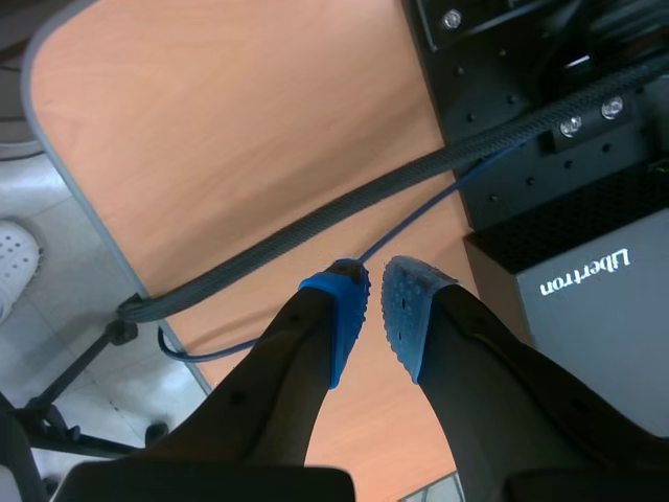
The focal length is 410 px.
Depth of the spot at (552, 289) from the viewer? approx. 26 cm
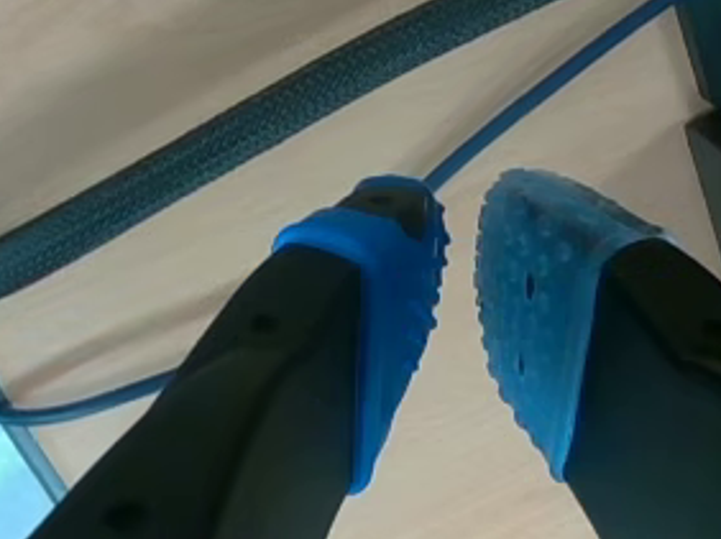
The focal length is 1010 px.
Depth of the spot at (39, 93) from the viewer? approx. 29 cm
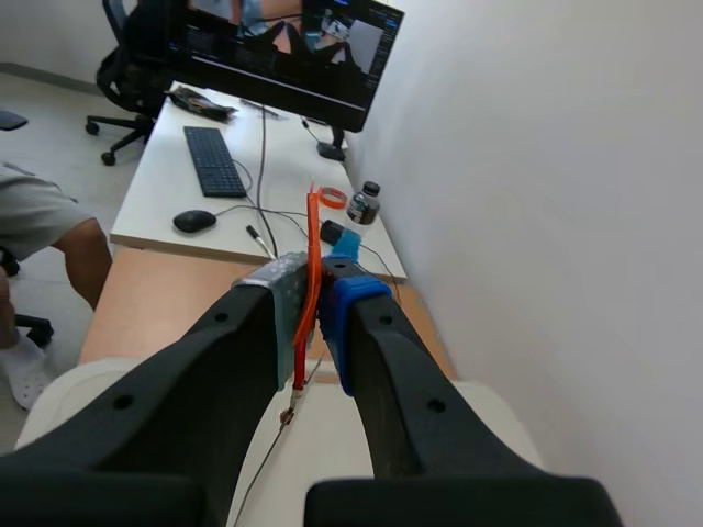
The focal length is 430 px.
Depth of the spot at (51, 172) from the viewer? approx. 201 cm
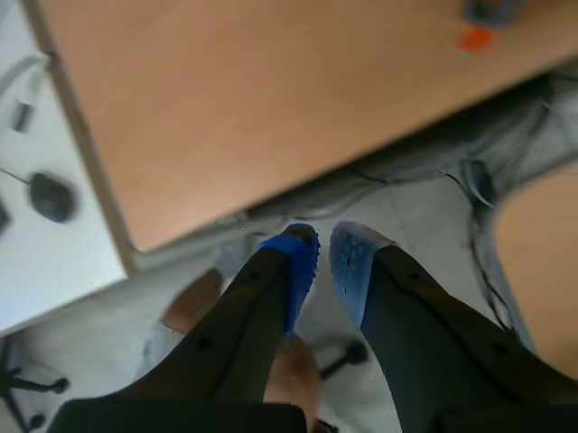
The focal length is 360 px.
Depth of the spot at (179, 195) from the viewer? approx. 45 cm
